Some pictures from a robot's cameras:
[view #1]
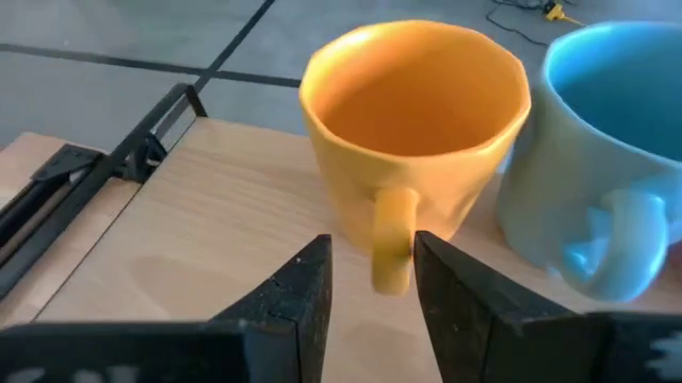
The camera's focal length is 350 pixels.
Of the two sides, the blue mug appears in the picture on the right.
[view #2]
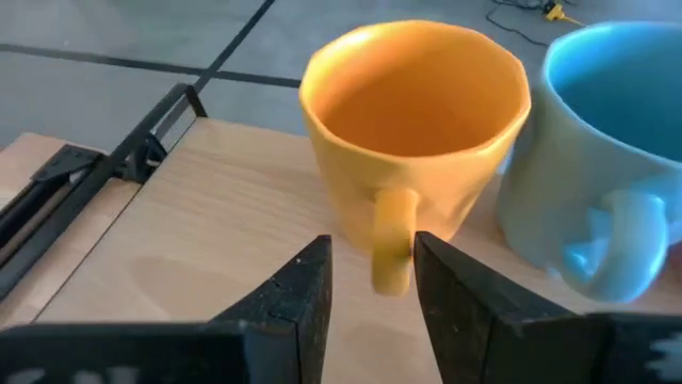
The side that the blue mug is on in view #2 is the right.
